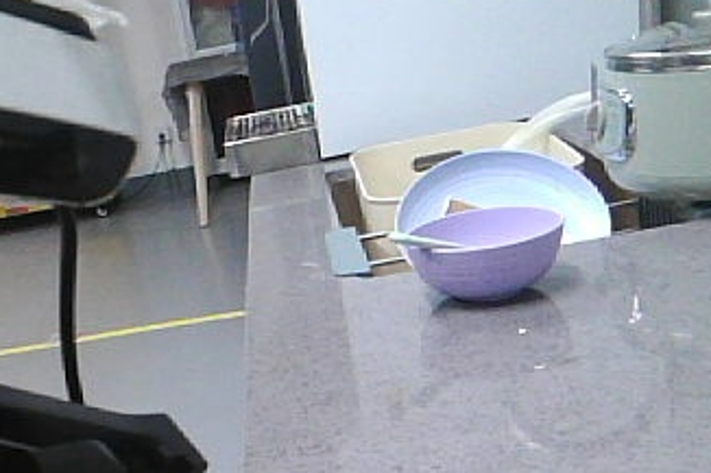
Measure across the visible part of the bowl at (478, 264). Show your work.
True size ≈ 11.6 cm
Edges: (409, 261), (557, 249)
Size in the image = √((557 - 409)² + (261 - 249)²) = 148 px
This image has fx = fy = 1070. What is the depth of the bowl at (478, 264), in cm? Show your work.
Distance from the camera = focal length · true size / size in the image = 1070 · 11.6 / 148 = 83.9 cm
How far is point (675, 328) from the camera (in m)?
0.741
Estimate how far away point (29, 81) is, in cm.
17.8
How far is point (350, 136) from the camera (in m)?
1.639
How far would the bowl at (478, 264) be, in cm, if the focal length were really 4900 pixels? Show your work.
Distance from the camera = focal length · true size / size in the image = 4900 · 11.6 / 148 = 384.1 cm
